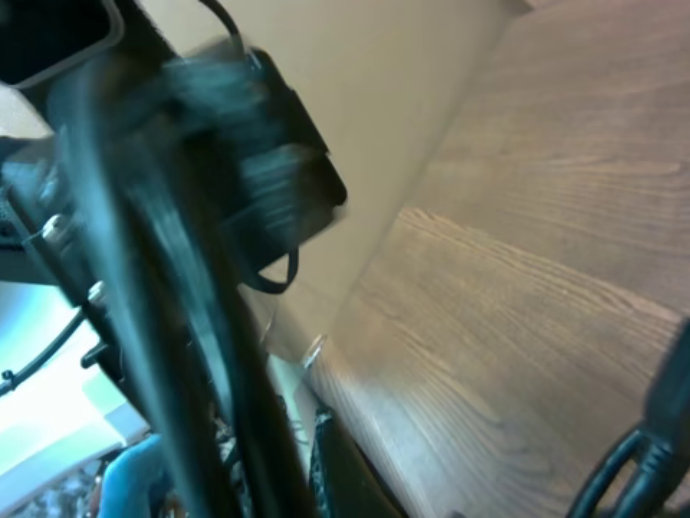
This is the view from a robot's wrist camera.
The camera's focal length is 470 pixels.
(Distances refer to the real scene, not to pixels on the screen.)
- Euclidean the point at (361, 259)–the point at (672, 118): 54 centimetres
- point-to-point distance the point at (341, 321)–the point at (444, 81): 48 centimetres
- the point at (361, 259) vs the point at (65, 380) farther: the point at (361, 259)
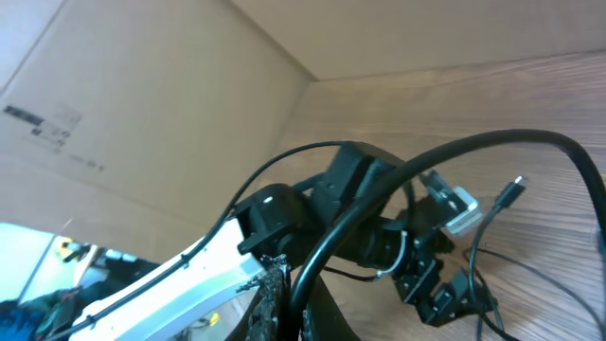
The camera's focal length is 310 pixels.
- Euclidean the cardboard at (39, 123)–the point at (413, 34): 84 centimetres
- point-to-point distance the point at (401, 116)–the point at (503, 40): 24 centimetres
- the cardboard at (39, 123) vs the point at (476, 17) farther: the cardboard at (39, 123)
